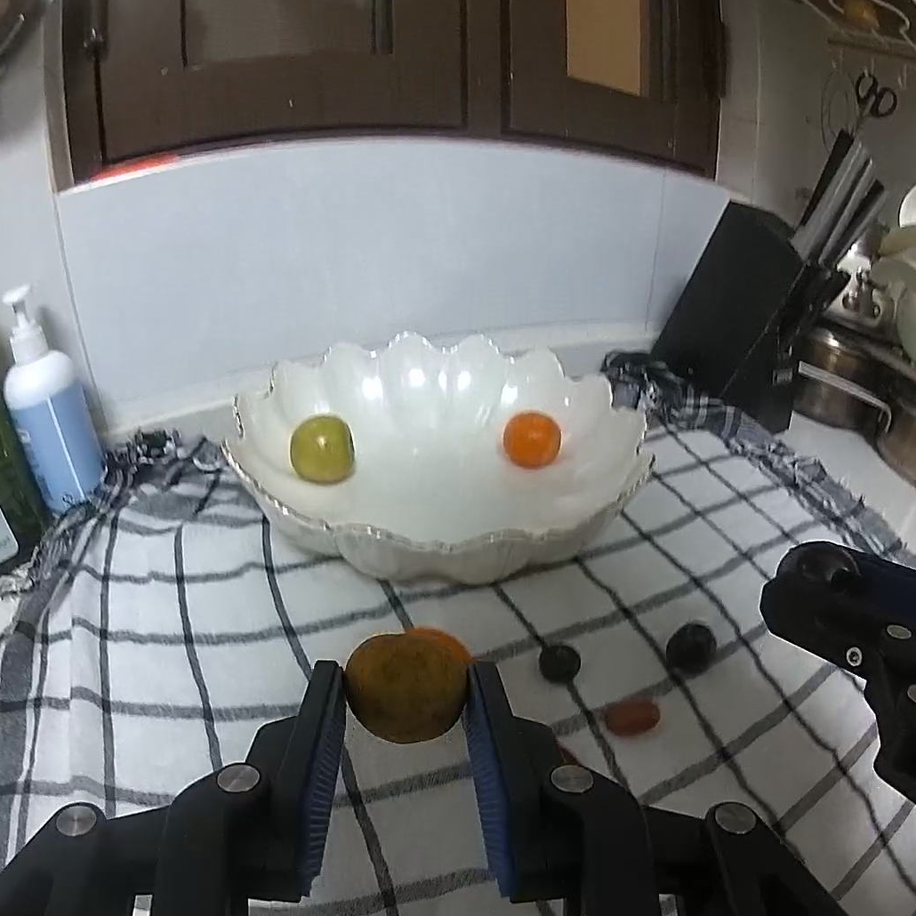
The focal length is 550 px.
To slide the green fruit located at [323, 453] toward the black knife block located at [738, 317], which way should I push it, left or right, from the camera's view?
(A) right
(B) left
A

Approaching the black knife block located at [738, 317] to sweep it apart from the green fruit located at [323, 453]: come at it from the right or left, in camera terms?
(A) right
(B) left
B

